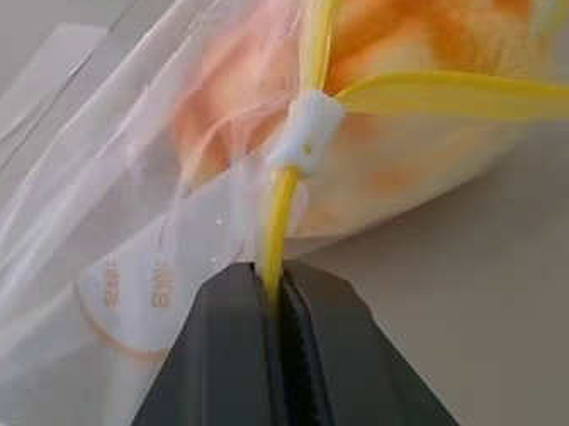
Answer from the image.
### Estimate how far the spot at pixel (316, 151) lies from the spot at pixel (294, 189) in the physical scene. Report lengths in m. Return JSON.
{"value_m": 0.006}

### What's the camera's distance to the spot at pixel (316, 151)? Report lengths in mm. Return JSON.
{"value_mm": 96}

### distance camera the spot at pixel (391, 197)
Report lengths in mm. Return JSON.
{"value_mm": 154}

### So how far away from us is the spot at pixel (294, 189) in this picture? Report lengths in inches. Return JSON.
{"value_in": 3.8}

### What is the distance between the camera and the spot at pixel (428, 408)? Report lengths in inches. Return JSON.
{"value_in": 2.7}

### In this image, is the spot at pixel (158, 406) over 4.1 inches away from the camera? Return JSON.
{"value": false}

